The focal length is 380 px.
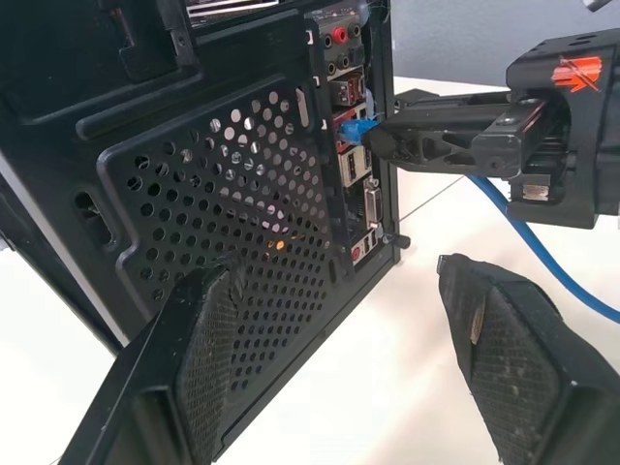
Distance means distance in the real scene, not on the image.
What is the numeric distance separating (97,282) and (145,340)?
72mm

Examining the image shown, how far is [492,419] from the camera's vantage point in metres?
0.076

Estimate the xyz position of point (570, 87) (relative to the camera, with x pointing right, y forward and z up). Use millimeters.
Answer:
(81, 118, 46)

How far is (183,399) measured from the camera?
61 mm

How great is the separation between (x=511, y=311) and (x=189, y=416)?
0.059 metres

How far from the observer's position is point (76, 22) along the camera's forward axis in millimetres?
103

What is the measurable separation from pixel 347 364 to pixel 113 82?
0.191m

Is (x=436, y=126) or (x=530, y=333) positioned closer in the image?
(x=530, y=333)

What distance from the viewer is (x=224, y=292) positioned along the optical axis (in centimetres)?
9.0

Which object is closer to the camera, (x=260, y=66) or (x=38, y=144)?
(x=38, y=144)

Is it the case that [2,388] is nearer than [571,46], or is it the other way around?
[571,46]

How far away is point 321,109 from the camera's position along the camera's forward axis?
0.185 metres

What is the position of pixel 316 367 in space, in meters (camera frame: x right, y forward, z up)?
(0.004, 0.234, -0.082)

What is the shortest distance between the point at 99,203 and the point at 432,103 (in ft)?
0.473

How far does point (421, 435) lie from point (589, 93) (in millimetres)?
166

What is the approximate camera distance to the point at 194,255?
152 mm

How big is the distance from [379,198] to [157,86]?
0.506 feet

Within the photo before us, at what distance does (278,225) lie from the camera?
7.28 inches

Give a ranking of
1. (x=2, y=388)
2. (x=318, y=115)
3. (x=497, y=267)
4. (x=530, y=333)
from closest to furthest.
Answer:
(x=530, y=333) < (x=497, y=267) < (x=318, y=115) < (x=2, y=388)

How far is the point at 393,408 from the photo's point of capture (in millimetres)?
205

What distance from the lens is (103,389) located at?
0.061 meters

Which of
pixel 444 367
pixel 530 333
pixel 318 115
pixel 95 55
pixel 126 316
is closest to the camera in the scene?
pixel 530 333

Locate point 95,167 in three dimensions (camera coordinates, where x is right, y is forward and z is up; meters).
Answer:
(-0.066, 0.116, 0.021)
